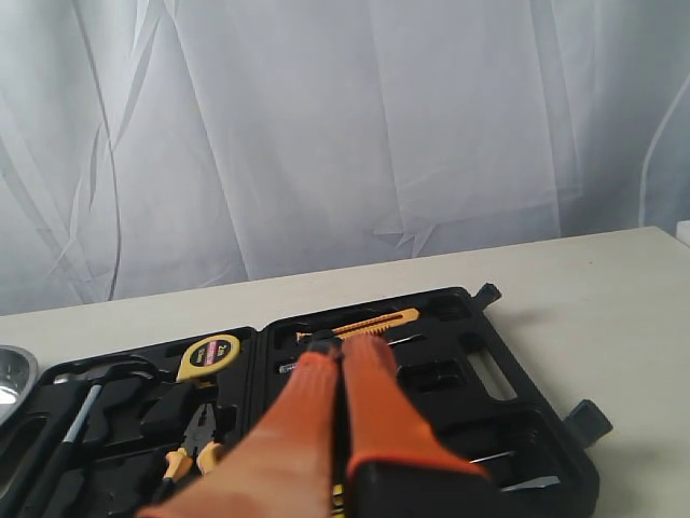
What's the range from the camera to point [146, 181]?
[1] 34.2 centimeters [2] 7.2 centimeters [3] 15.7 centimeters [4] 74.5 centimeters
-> 4
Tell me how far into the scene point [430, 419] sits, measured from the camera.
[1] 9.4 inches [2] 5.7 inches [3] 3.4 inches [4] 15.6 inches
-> 4
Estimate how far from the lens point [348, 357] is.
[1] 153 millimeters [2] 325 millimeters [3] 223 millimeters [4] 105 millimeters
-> 4
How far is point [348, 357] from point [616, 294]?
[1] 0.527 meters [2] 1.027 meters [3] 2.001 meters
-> 1
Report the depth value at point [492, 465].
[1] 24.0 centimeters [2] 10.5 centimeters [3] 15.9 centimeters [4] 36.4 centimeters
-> 4
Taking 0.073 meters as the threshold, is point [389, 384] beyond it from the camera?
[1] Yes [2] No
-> 1
